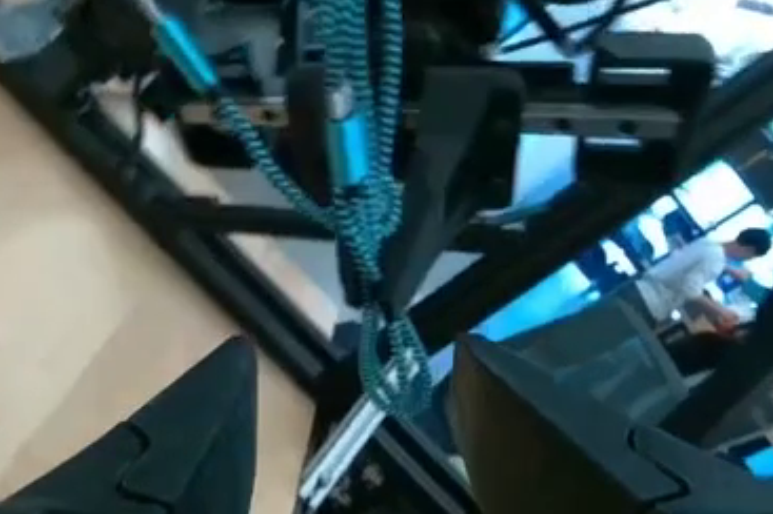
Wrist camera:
whats the distance to the hank @ column 350, row 106 from the gripper fingers
I need it in m. Answer in a sentence. -> The fingertips are 0.069 m from the hank @ column 350, row 106.
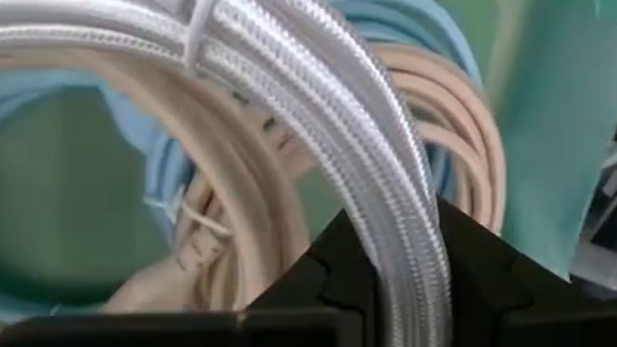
whats the distance to the green tray @ column 545, row 77 from the gripper fingers
I need it in m. Answer in a sentence. -> The fingertips are 0.119 m from the green tray @ column 545, row 77.
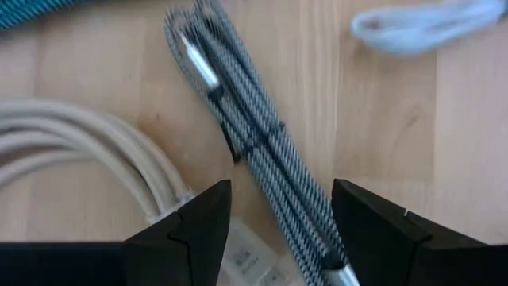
whats the distance to the beige coil @ column 87, row 151 from the gripper fingers
I need it in m. Answer in a sentence. -> The fingertips are 0.082 m from the beige coil @ column 87, row 151.
